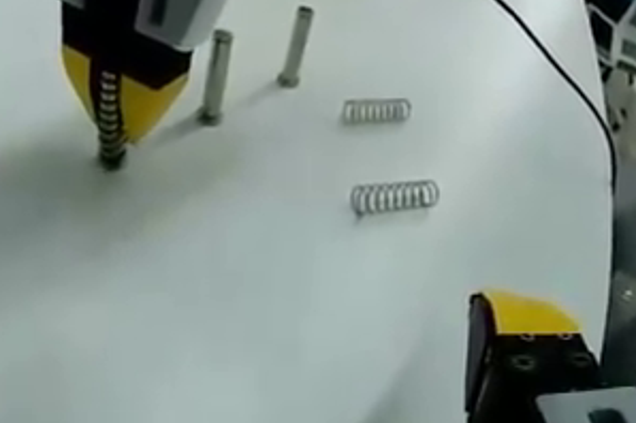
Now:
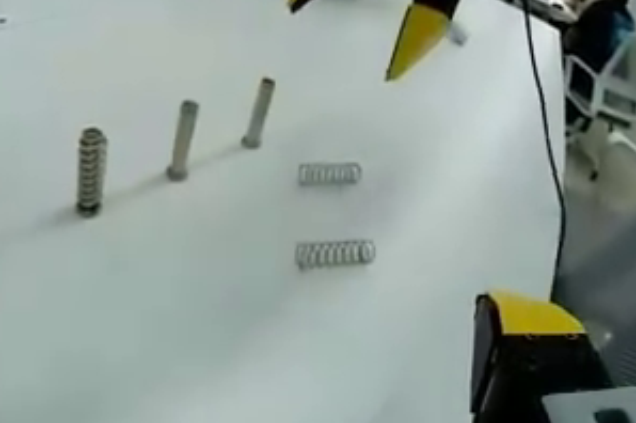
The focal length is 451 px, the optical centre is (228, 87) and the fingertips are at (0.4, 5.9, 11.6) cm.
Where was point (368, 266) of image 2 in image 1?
[430, 210]
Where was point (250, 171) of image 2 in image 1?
[290, 112]
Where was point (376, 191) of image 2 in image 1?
[429, 129]
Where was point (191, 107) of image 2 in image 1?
[224, 38]
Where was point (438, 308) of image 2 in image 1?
[504, 251]
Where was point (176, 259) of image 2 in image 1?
[215, 213]
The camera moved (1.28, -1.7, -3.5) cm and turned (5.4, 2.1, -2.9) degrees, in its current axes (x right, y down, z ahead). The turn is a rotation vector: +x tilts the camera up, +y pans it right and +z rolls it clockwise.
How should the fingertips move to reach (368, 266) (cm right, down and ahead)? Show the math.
In image 1: (430, 210)
Lens distortion: too large to triangulate
Estimated depth ≈ 26.5 cm
Right of the camera ≈ 9.0 cm
Down from the camera ≈ 11.5 cm
Offset = (right, down, depth) − fingertips = (9.0, 11.5, 26.5) − (0.4, 5.9, 11.6) = (8.6, 5.6, 14.9) cm
Would closing now pinch that exact spot? no
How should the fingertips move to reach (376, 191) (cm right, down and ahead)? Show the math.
In image 1: (429, 129)
Lens distortion: too large to triangulate
Estimated depth ≈ 33.9 cm
Right of the camera ≈ 11.8 cm
Down from the camera ≈ 8.2 cm
Offset = (right, down, depth) − fingertips = (11.8, 8.2, 33.9) − (0.4, 5.9, 11.6) = (11.4, 2.3, 22.3) cm
Would closing now pinch that exact spot? no
